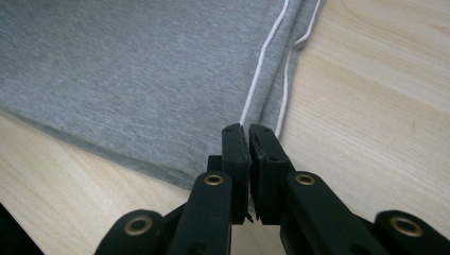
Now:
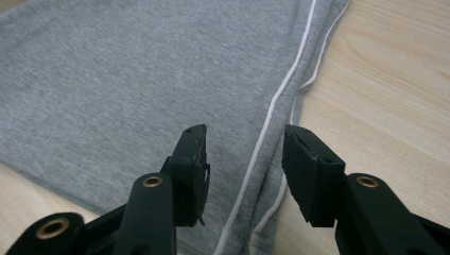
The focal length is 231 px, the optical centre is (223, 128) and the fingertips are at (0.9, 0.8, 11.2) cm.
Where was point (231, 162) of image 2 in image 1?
[231, 110]
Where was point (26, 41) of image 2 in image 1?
[38, 14]
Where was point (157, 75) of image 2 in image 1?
[160, 41]
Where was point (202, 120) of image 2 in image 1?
[203, 76]
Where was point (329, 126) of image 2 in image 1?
[323, 79]
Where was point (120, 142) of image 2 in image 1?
[129, 99]
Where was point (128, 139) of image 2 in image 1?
[137, 96]
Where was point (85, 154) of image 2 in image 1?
[99, 110]
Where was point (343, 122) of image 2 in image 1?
[337, 75]
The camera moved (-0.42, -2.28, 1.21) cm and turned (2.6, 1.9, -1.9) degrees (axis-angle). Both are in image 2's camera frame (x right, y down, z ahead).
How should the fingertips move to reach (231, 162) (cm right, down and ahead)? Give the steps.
Same point in image 1: (231, 110)
Lens distortion: small
With the camera's turn undone = (231, 110) rotated by (-2.6, -1.9, 1.9) degrees = (224, 121)
Parallax in y = 121 − 162 = -41 px
Pixels from centre = 121 − 128 = -7 px
Depth = (focal length × move down − pixels from centre × move ahead) ÷ parallax = (231 × (-2.28) − (-7) × 1.21) ÷ (-41) = (-526.68 − (-8.47)) ÷ (-41) = -518.21 ÷ (-41) = 12.6 cm
Right of the camera = (x − centre x) × depth ÷ focal length = (231 − 223) × 12.6 ÷ 231 = 0.4 cm
Down from the camera = (y − centre y) × depth ÷ focal length = (162 − 128) × 12.6 ÷ 231 = 1.9 cm
Offset = (right, down, depth) − fingertips = (0.4, 1.9, 12.6) − (0.9, 0.8, 11.2) = (-0.5, 1.1, 1.4) cm
Would closing now pinch that exact spot? maybe
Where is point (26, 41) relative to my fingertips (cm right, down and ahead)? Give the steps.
Same point in image 1: (38, 14)
Lens distortion: small
With the camera's turn undone = (38, 14) rotated by (-2.6, -1.9, 1.9) degrees = (33, 18)
Parallax in y = 18 − 41 = -23 px
Pixels from centre = 18 − 128 = -110 px
Depth = (focal length × move down − pixels from centre × move ahead) ÷ parallax = (231 × (-2.28) − (-110) × 1.21) ÷ (-23) = (-526.68 − (-133.1)) ÷ (-23) = -393.58 ÷ (-23) = 17.1 cm
Right of the camera ≈ -14.8 cm
Down from the camera ≈ -6.4 cm
Offset = (right, down, depth) − fingertips = (-14.8, -6.4, 17.1) − (0.9, 0.8, 11.2) = (-15.7, -7.2, 5.9) cm
Would closing now pinch that exact spot? no
